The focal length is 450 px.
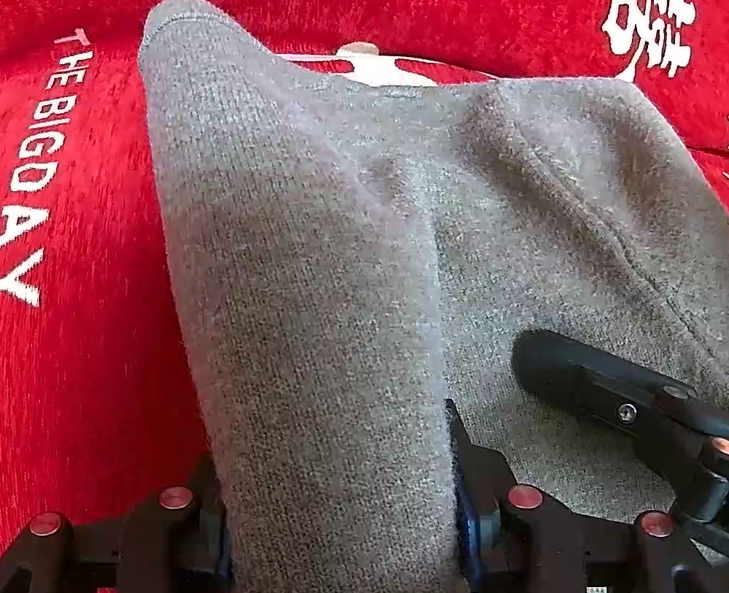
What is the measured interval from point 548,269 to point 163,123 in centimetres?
12.0

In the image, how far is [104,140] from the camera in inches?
9.29

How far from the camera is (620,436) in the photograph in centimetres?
11.2

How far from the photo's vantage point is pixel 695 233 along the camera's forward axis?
123mm

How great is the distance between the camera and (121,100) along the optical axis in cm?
26.3

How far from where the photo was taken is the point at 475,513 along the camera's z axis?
0.240 feet

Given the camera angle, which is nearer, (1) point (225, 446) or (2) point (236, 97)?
(1) point (225, 446)

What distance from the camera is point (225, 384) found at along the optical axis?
80 millimetres

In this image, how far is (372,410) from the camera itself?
8.1 cm

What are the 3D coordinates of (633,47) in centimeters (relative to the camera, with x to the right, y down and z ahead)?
(29.3, -26.8, 36.9)

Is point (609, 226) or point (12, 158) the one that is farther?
point (12, 158)

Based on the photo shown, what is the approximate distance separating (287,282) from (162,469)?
10.7cm

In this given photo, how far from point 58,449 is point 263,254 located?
130 millimetres

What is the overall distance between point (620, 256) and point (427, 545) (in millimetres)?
108

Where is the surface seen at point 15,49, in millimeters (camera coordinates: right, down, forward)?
(-295, -211, 252)

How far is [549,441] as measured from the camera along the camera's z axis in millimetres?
113

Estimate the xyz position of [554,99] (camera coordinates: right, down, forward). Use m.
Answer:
(0.079, -0.081, 0.163)

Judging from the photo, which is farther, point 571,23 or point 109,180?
point 571,23

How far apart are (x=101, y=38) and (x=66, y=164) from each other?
159mm

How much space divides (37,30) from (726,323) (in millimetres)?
461

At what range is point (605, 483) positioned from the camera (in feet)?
0.355

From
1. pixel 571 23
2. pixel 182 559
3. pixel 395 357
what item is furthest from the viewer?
pixel 571 23

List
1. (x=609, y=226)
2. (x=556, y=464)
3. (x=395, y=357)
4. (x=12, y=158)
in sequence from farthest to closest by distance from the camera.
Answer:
(x=12, y=158) → (x=609, y=226) → (x=556, y=464) → (x=395, y=357)
